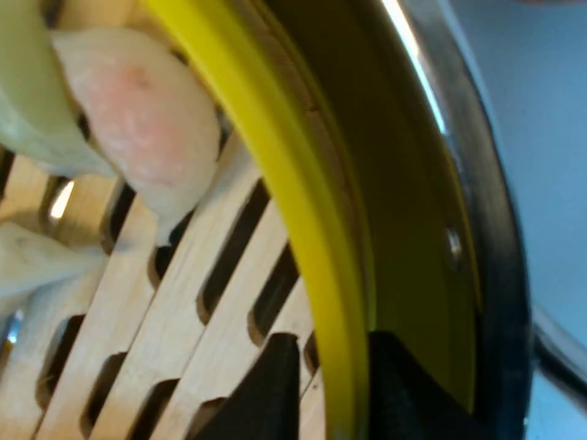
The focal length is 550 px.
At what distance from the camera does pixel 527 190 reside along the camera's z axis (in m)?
0.148

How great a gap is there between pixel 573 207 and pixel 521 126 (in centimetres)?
2.7

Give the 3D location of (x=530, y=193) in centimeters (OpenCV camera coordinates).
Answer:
(6.4, -0.7, 14.8)

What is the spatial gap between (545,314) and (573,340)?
0.013m

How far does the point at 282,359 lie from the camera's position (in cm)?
10.1

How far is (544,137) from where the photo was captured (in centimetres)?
14.3

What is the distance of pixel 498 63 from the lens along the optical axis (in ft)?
0.458

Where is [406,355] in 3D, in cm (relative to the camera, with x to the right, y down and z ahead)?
(2.1, 2.5, 10.0)

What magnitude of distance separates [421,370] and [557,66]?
0.292 feet

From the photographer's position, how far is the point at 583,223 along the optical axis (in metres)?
0.149

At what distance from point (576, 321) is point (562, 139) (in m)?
0.053

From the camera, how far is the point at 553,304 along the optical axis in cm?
15.7

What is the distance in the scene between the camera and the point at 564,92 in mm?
140

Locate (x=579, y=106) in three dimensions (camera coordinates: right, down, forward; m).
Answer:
(0.073, -0.029, 0.140)

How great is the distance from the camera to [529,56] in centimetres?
13.8

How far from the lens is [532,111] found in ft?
0.465
